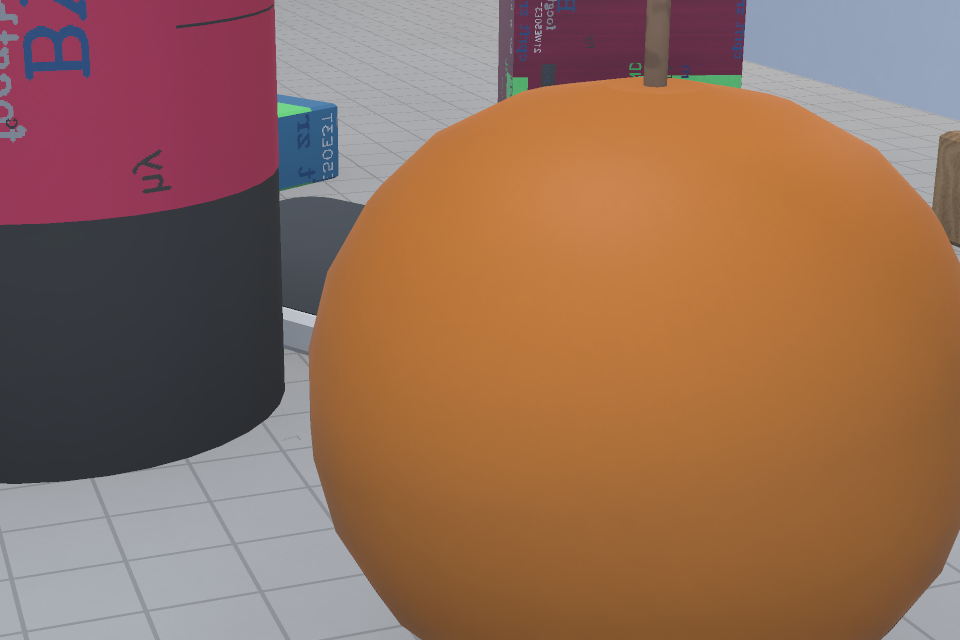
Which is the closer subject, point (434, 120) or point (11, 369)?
point (11, 369)

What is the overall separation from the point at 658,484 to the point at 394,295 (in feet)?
0.11

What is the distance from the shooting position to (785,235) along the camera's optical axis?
147 mm

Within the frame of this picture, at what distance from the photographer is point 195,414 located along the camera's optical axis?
0.24 meters

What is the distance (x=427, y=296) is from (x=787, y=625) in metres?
0.05

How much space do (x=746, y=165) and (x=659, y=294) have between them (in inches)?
0.70

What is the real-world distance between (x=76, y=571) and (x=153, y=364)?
0.04m

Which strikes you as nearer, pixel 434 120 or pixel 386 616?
pixel 386 616

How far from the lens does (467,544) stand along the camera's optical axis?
14.9 cm

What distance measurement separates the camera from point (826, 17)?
4.84 meters

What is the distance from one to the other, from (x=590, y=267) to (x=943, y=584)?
0.09 metres

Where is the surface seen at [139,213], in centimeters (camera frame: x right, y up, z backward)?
(-5.0, 1.6, -23.0)

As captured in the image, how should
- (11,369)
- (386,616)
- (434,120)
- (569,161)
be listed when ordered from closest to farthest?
(569,161)
(386,616)
(11,369)
(434,120)

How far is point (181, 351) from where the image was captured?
240 millimetres

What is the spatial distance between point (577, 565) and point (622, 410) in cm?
1.5

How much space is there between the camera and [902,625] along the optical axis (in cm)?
19.8

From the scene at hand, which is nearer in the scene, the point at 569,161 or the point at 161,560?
the point at 569,161

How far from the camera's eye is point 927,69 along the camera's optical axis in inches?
173.41

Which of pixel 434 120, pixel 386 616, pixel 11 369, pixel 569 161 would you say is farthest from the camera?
pixel 434 120

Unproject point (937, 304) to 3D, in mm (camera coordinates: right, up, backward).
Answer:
(45, 2, -154)

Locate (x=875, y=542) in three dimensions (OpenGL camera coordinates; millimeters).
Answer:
(37, -21, -149)

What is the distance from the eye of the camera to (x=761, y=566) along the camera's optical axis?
0.14m

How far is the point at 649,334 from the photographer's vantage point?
0.14 meters
